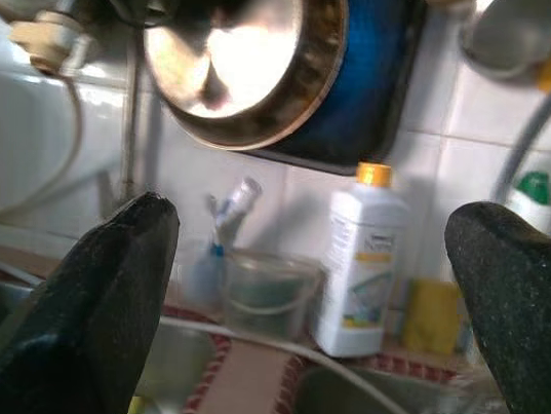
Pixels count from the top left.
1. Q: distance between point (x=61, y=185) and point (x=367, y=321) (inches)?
19.0 inches
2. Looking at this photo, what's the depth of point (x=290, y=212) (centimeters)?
57.2 centimeters
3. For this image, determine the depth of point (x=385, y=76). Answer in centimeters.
47.2 centimeters
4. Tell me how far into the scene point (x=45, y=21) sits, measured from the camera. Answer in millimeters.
378 millimeters
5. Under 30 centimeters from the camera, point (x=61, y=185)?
No
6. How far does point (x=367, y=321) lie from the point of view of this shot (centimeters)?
48.5 centimeters
